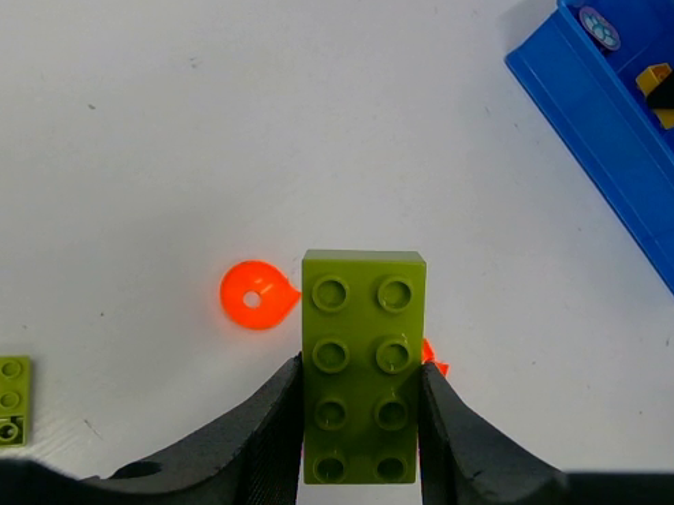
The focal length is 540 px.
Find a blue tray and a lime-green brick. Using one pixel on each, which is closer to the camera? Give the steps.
Blue tray: at (673, 193), depth: about 52.0 cm
Lime-green brick: at (362, 295), depth: about 13.4 cm
Compare the depths: 13.4 < 52.0
Closer to the camera: lime-green brick
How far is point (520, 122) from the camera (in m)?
0.544
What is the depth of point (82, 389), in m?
0.308
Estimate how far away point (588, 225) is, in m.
0.553
